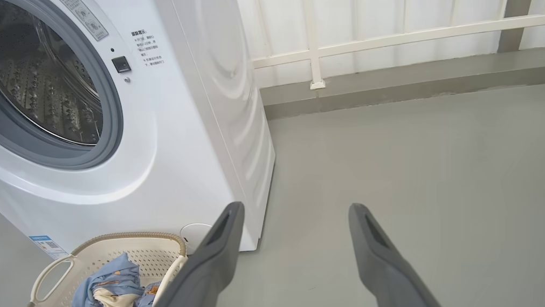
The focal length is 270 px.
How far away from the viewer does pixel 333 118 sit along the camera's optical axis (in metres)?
1.093

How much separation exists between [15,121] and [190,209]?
387 mm

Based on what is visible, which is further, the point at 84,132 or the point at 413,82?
the point at 413,82

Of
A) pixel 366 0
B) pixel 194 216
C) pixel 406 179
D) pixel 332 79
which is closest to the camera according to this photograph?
pixel 194 216

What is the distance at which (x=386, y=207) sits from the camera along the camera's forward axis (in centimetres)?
63.5

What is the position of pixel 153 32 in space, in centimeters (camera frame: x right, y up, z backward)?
(-15.5, 15.7, -36.4)

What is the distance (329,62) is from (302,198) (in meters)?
0.803

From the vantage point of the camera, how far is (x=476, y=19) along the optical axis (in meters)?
0.982

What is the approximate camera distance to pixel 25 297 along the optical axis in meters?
0.661

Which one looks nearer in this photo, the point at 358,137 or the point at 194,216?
the point at 194,216

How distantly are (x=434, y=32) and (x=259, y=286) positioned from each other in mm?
1101

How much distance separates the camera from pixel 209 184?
1.637 feet

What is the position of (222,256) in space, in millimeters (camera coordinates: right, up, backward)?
(-14, -30, -78)

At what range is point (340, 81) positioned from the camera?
122.9cm

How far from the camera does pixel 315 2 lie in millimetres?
1083

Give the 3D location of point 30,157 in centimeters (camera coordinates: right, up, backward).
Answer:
(-46.8, -0.7, -53.3)

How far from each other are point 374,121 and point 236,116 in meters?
0.617

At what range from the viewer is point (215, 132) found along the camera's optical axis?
18.47 inches

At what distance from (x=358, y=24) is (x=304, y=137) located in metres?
0.523

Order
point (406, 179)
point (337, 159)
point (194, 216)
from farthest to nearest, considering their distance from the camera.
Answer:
point (337, 159)
point (406, 179)
point (194, 216)

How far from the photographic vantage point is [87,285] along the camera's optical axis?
18.81 inches

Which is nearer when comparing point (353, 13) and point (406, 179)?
point (406, 179)

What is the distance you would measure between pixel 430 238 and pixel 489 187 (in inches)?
8.86
